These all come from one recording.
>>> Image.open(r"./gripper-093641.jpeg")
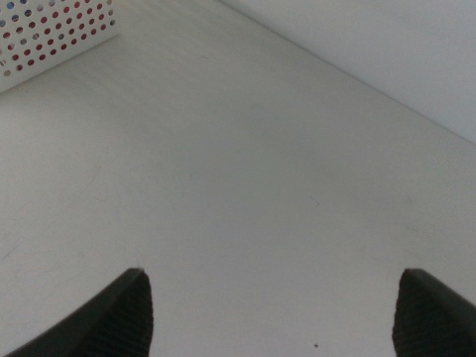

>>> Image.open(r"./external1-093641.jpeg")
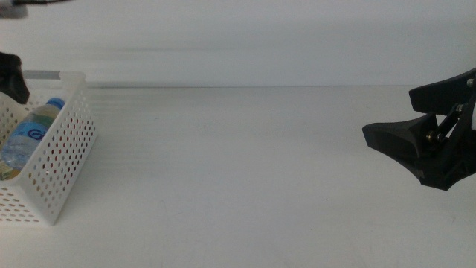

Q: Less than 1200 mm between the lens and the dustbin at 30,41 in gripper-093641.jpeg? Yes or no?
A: yes
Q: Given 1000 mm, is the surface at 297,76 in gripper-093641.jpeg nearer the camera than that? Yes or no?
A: yes
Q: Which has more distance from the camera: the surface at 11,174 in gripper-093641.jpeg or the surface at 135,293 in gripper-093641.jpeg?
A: surface at 11,174 in gripper-093641.jpeg
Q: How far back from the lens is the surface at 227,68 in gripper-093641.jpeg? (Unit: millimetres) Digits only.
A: 638
